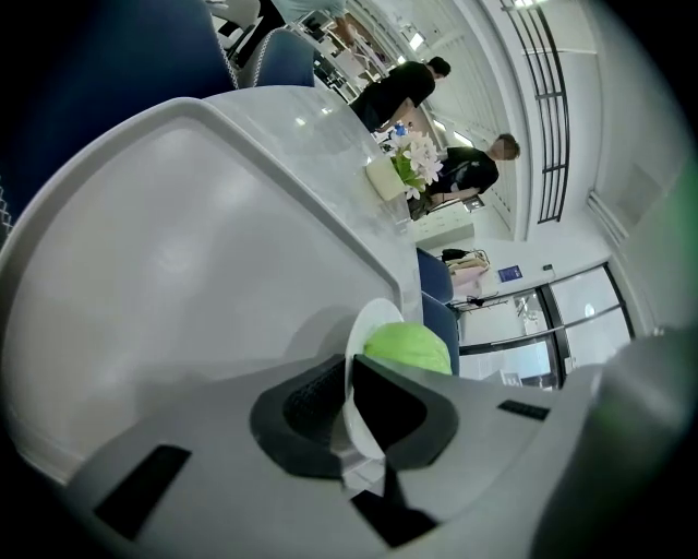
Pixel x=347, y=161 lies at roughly 346 mm from the camera.
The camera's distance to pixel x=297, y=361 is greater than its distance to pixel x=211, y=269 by 32 mm.
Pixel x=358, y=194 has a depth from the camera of 335 mm.
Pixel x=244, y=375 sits 93 mm from the camera.
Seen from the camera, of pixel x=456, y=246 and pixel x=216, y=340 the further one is pixel x=456, y=246.
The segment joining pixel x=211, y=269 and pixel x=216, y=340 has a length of 47 mm.
